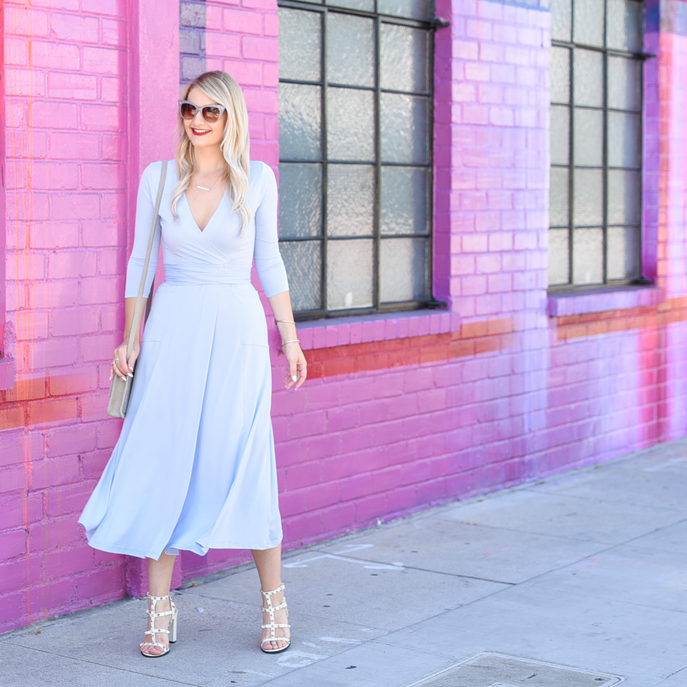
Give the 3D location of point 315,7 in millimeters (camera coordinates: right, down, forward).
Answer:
(-142, -1722, 6285)

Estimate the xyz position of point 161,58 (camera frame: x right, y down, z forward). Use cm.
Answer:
(-75, -119, 510)

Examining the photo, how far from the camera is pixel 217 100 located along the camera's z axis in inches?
169

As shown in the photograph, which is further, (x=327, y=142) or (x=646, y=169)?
(x=646, y=169)

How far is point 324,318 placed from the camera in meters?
6.42

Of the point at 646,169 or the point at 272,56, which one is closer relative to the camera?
the point at 272,56

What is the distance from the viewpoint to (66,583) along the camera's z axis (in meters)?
4.97

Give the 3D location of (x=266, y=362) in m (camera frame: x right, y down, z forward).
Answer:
(-0.28, 0.07, 4.48)

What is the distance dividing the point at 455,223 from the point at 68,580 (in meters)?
3.20

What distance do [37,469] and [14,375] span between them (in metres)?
0.40

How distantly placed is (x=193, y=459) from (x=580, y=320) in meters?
4.41

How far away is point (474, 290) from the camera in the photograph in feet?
23.8

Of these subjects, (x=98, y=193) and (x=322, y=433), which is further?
(x=322, y=433)

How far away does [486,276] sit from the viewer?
734cm

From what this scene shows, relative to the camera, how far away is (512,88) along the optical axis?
7465mm

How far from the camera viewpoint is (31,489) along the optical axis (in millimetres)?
4805

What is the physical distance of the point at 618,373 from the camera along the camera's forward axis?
28.5 ft

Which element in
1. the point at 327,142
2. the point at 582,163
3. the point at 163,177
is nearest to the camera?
the point at 163,177

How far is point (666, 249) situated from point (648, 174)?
1.88 ft

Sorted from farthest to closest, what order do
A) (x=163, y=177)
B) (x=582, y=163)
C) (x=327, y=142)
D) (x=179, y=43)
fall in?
(x=582, y=163) → (x=327, y=142) → (x=179, y=43) → (x=163, y=177)

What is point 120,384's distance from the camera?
14.4 feet

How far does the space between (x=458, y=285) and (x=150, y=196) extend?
9.98ft

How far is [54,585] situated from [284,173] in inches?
93.9
